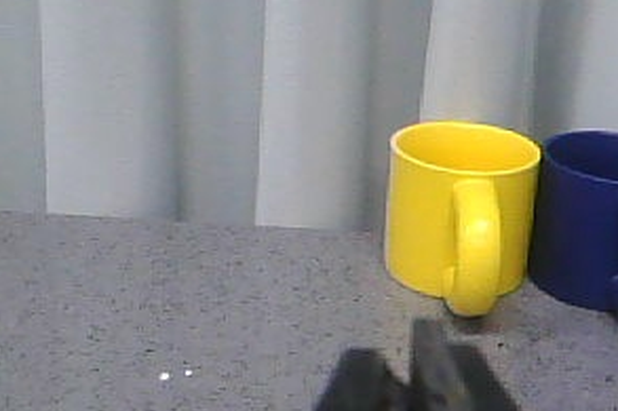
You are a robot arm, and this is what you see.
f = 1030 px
(1) Suppose the yellow mug at 460,178 is dragged straight away from the dark blue mug at 610,205. Which way does it move in the camera's view, right or left?
Solution: left
(2) If a robot told to pick up whichever of the dark blue mug at 610,205 or the yellow mug at 460,178 is on the left grabbed the wrong one, which did it grab?
Solution: the dark blue mug
